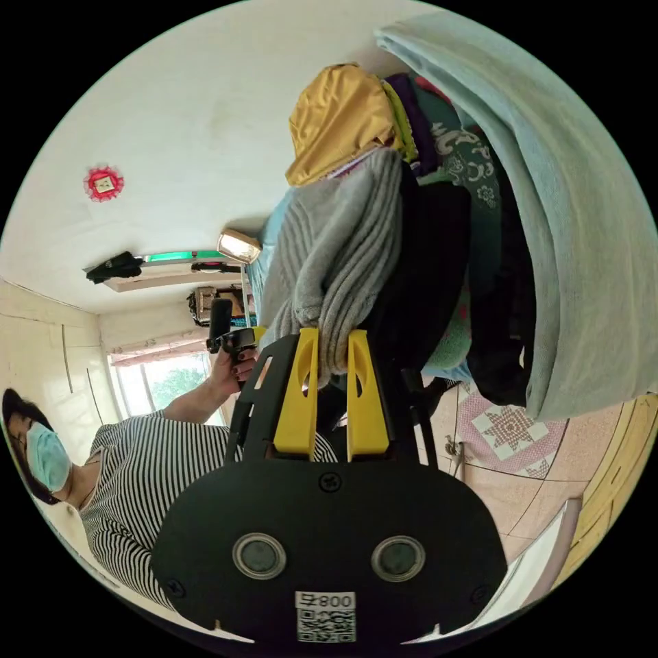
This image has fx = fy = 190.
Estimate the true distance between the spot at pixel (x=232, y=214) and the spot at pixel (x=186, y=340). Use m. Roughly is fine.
It comes to 3.1 m.
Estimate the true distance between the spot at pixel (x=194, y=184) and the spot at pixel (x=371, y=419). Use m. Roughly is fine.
It comes to 1.2 m.
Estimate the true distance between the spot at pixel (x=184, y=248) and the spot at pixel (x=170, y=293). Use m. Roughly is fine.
It comes to 1.8 m.
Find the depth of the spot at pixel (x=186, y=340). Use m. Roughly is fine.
Roughly 3.1 m from the viewpoint.
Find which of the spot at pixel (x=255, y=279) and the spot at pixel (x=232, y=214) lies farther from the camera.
The spot at pixel (x=255, y=279), by depth.
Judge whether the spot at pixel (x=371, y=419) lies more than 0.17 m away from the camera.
No.
